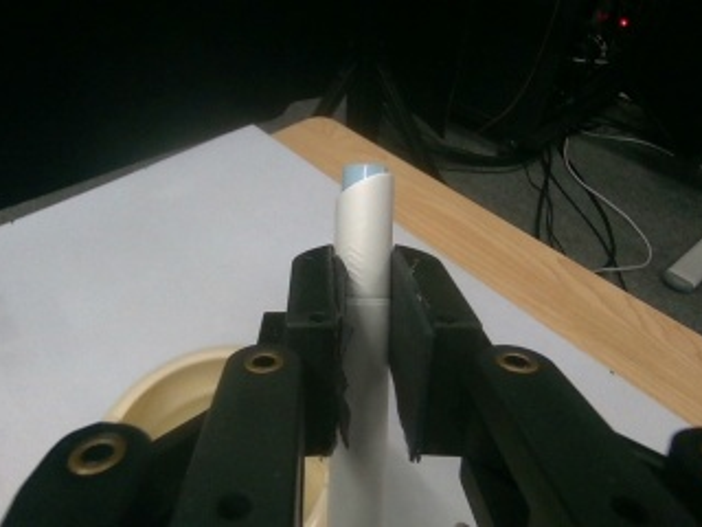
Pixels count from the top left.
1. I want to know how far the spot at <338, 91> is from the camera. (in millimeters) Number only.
1461
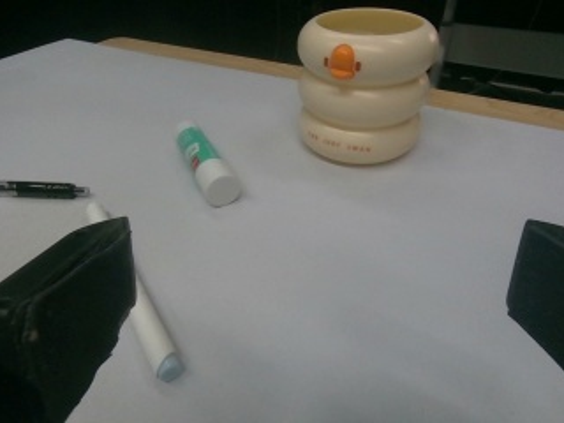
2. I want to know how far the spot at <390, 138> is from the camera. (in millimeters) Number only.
289
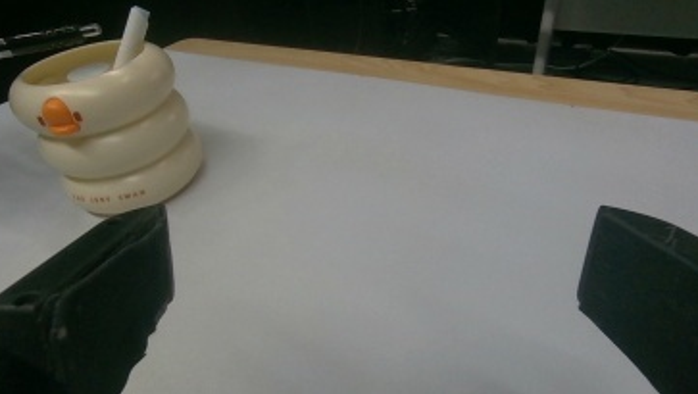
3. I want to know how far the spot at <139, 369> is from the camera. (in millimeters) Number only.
200
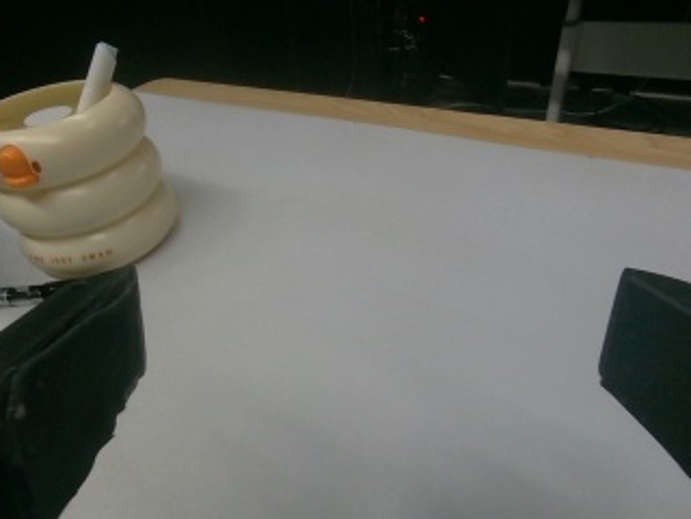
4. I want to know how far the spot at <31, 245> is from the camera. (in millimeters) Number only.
275
